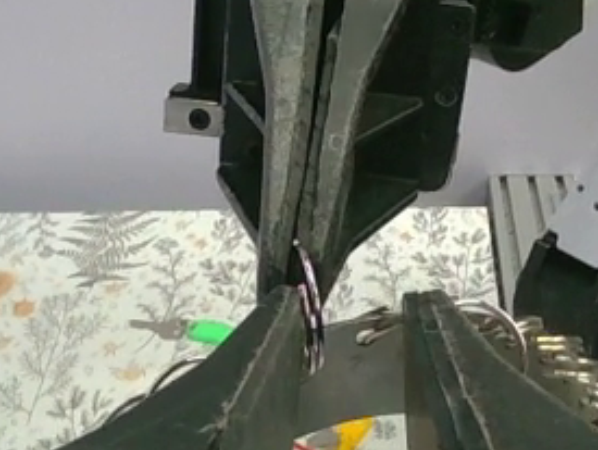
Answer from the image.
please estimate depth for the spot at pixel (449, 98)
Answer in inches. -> 8.5
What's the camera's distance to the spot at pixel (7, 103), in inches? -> 35.6
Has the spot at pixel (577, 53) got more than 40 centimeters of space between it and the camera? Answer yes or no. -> Yes.
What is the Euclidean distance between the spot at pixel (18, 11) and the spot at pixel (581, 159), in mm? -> 594
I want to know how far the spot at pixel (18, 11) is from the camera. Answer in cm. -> 84.3
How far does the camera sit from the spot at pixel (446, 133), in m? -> 0.218
